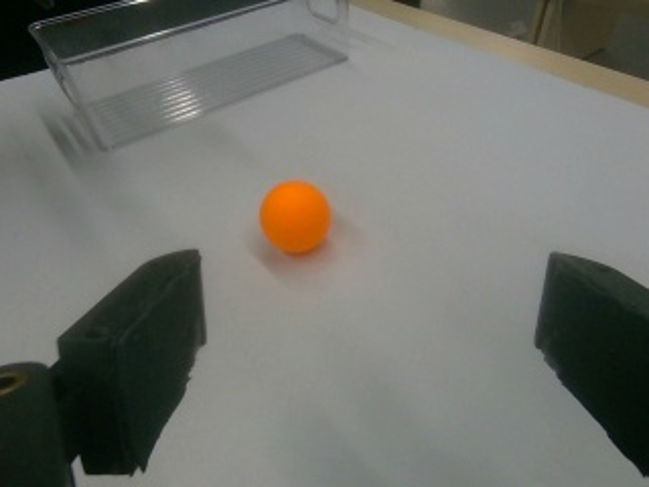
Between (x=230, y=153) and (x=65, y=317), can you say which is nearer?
(x=65, y=317)

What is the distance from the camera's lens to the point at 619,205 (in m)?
0.275

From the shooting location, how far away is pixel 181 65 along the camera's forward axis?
0.347m

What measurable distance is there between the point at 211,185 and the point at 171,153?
59mm

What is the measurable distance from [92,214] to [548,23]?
1.830 meters

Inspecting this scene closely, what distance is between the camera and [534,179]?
11.73 inches

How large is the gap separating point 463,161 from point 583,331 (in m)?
0.253

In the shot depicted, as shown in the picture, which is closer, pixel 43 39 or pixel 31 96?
pixel 43 39

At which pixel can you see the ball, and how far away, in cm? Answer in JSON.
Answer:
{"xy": [295, 216], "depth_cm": 23.6}

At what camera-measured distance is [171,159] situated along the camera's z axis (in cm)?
33.8

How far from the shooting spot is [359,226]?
275 millimetres

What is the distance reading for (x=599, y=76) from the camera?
44.0 cm

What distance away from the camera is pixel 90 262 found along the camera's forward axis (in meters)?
0.266

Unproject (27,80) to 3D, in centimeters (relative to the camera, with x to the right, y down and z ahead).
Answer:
(-30.4, -16.7, 45.1)

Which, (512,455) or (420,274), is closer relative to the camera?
(512,455)

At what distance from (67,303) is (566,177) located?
0.321m

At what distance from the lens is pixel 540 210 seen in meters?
0.277

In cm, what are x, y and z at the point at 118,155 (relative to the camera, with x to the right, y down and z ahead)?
(-16.1, -6.9, 34.6)
